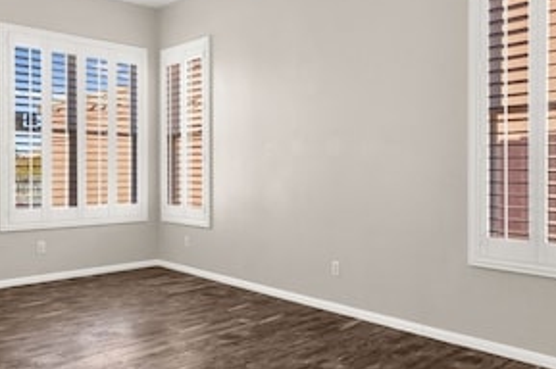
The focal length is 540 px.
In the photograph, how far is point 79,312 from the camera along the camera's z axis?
4686 millimetres

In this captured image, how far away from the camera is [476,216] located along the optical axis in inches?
142

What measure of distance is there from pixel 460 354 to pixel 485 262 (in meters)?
0.63

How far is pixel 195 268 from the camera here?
6.31 m

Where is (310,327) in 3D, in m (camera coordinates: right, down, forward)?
(0.26, 1.10, 4.21)

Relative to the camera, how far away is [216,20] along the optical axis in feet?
19.3

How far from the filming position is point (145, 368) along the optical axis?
3.39m

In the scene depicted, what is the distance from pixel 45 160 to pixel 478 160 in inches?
177

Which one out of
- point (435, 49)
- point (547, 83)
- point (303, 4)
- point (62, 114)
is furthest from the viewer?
point (62, 114)

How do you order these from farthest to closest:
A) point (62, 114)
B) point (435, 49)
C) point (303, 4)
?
point (62, 114), point (303, 4), point (435, 49)

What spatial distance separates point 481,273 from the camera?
3.63 m

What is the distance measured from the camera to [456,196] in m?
3.75

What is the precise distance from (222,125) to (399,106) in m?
2.34

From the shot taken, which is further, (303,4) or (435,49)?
(303,4)

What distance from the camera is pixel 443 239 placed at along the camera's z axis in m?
3.85

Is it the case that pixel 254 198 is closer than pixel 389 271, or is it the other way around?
pixel 389 271

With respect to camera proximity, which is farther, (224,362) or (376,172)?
(376,172)

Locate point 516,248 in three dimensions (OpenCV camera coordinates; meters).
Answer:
(1.53, 0.41, 3.42)

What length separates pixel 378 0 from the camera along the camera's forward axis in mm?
4221

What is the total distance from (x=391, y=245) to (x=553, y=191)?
51.6 inches

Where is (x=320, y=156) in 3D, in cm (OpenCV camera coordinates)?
(38, -25, 480)

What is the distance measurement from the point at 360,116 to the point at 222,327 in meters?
2.00

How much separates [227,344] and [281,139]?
2109 millimetres
